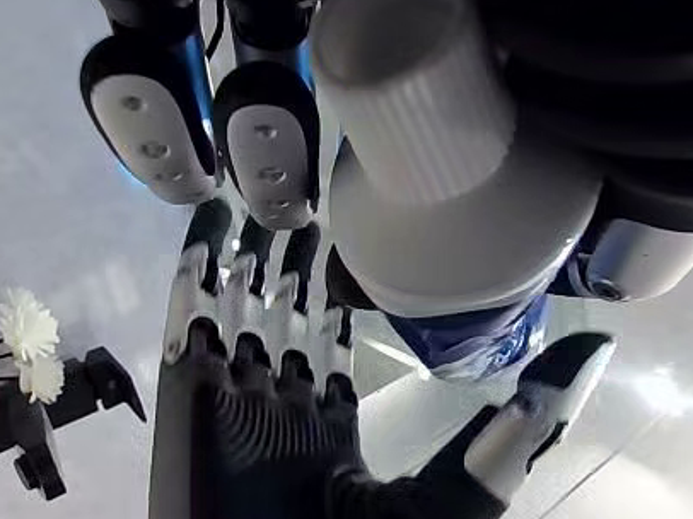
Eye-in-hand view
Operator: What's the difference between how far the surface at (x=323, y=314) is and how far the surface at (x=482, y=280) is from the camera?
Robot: ~0.104 m.
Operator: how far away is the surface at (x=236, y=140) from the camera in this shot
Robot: ~0.109 m.
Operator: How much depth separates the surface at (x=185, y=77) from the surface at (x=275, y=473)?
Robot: ~0.043 m.
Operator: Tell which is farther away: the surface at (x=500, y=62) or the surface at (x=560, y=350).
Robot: The surface at (x=560, y=350).
